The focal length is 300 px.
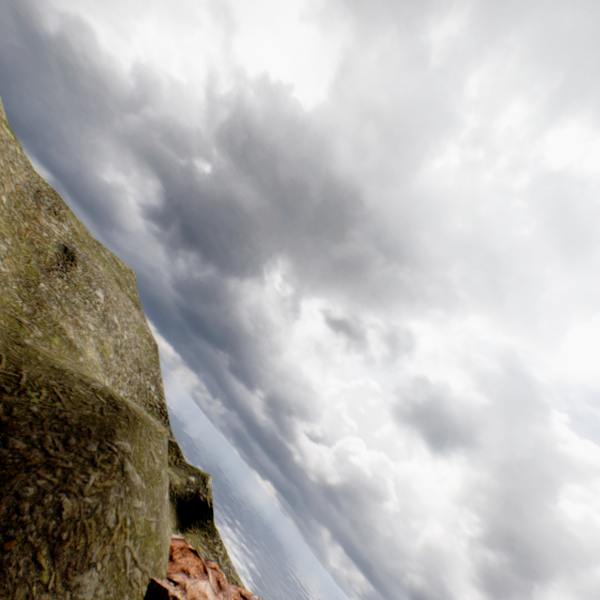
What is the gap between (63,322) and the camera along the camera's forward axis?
31.6 m

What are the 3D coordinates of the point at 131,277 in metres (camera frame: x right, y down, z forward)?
(-43.19, -5.65, 77.00)

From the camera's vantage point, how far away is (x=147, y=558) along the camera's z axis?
63.4ft

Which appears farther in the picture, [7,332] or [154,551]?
[7,332]

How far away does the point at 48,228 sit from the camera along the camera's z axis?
42812mm

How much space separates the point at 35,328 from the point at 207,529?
29.7 metres

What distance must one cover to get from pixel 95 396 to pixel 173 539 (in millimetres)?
14637

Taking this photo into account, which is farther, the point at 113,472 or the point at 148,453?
the point at 148,453

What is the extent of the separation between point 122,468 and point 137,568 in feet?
19.1

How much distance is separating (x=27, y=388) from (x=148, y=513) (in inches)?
451

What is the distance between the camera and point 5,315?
25250 millimetres

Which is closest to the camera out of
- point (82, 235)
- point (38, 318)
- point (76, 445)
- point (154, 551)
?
point (76, 445)

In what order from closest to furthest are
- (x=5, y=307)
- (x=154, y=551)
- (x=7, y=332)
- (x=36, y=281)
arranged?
1. (x=154, y=551)
2. (x=7, y=332)
3. (x=5, y=307)
4. (x=36, y=281)

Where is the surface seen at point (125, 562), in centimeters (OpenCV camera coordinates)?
(-1019, 1527, 1748)

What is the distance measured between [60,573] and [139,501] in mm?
5465

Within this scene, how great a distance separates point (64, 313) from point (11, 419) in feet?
64.1

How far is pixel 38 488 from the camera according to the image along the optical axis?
15227 millimetres

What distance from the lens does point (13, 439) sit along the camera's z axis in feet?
53.3

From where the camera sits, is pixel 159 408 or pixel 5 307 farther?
pixel 159 408

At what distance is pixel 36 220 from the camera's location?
4081 cm

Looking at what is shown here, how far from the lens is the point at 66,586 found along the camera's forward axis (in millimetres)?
14336

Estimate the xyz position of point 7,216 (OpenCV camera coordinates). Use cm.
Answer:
(-3345, -958, 3425)

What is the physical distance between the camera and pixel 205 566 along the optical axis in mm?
24547
